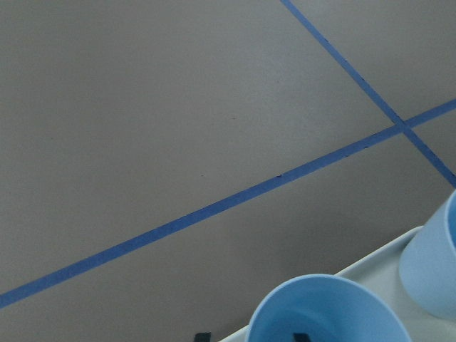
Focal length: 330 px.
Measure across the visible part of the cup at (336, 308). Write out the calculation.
Actual size ≈ 6.8 cm
Endpoints: (257, 308), (389, 308)
Size in the image = 389 - 257 = 132 px
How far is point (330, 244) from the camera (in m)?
0.259
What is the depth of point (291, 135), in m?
0.312
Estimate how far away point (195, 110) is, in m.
0.329
